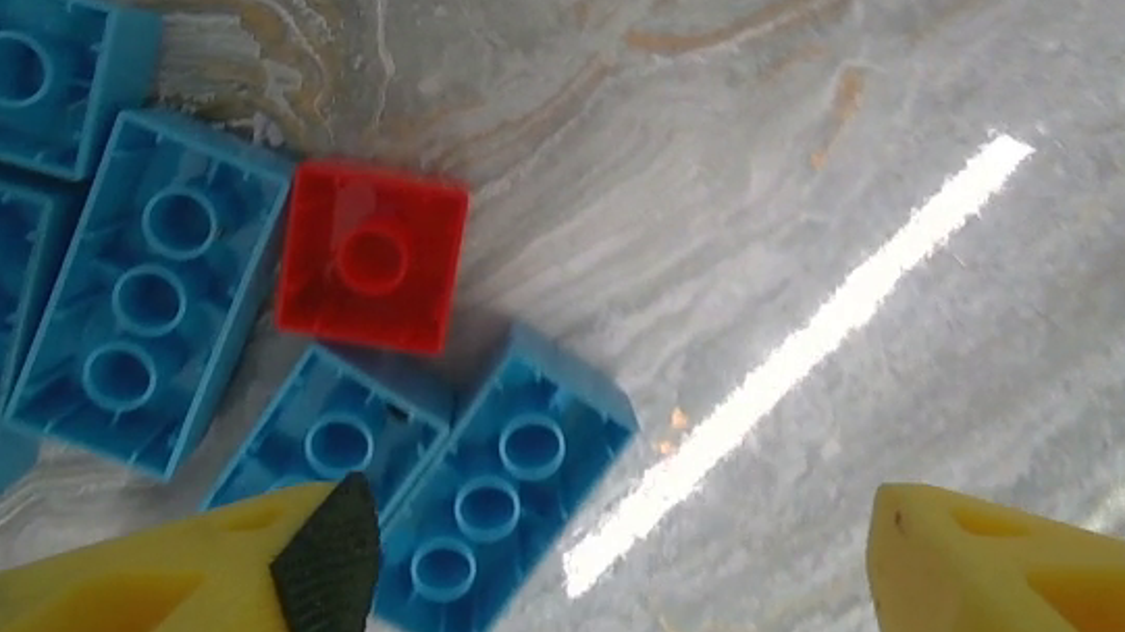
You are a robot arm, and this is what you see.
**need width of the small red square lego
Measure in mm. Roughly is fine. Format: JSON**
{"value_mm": 32}

